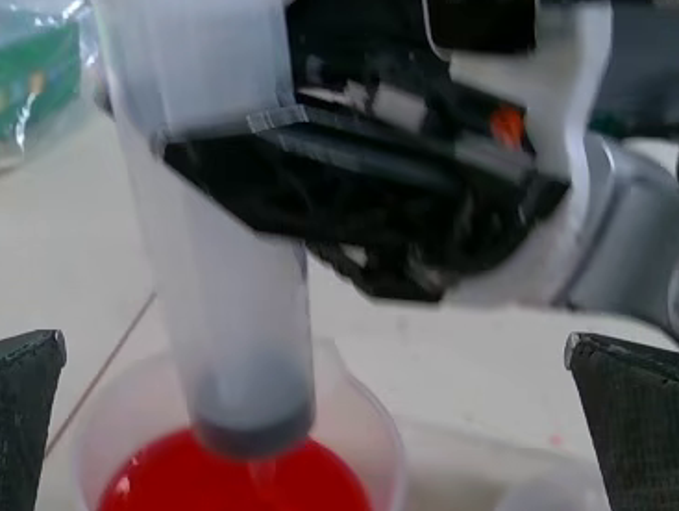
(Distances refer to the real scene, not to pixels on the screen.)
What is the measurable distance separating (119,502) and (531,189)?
0.446 feet

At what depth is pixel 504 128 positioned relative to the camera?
0.597 feet

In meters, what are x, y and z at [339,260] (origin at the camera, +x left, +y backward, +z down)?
(0.000, -0.176, 0.001)

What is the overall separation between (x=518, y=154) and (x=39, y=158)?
458mm

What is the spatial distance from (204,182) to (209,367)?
0.205 feet

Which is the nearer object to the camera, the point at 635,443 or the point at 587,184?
the point at 635,443

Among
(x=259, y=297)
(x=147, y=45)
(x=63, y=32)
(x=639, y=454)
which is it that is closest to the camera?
(x=639, y=454)

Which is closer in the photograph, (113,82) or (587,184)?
(113,82)

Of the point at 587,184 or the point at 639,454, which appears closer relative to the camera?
the point at 639,454

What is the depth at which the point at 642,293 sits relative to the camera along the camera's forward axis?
9.31 inches

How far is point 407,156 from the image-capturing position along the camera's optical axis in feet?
0.512

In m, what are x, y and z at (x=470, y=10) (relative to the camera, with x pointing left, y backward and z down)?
(-0.032, -0.190, -0.060)

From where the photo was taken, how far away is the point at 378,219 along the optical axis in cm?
15.6

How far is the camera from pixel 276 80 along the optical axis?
14.6 centimetres

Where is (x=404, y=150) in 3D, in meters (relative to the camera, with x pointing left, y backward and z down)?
(-0.013, -0.156, -0.021)

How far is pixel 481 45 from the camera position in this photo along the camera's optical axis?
192 mm

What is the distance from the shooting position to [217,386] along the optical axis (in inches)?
7.33

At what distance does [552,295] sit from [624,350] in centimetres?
13.4

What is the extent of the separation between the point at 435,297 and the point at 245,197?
0.075 metres

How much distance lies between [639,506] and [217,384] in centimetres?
11.8

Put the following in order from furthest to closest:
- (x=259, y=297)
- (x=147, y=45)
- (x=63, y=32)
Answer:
(x=63, y=32) > (x=259, y=297) > (x=147, y=45)

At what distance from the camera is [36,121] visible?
547mm

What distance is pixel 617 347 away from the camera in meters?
0.097
